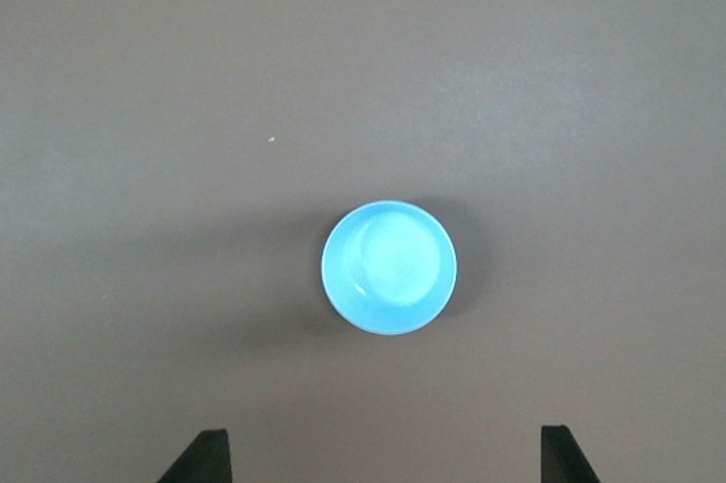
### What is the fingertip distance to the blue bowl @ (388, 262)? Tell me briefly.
Distance from the claw tips to the blue bowl @ (388, 262) is estimated at 0.348m.

